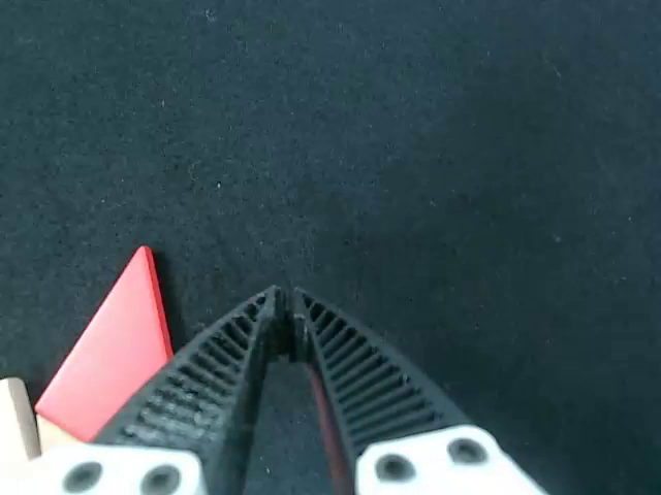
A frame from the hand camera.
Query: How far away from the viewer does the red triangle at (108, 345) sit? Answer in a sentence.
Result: That's 16.7 cm.
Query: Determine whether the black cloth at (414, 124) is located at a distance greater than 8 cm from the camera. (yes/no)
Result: Yes.
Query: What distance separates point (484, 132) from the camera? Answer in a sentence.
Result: I'd estimate 19.3 cm.
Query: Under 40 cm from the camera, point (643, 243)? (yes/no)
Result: Yes.
